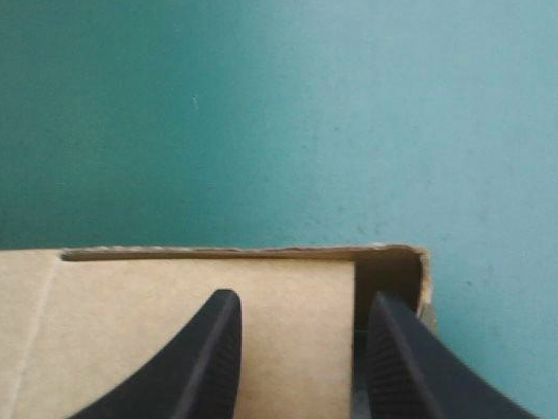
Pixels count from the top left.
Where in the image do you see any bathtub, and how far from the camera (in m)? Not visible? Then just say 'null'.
null
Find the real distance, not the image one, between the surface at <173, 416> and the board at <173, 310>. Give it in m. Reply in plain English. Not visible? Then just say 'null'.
About 0.074 m.
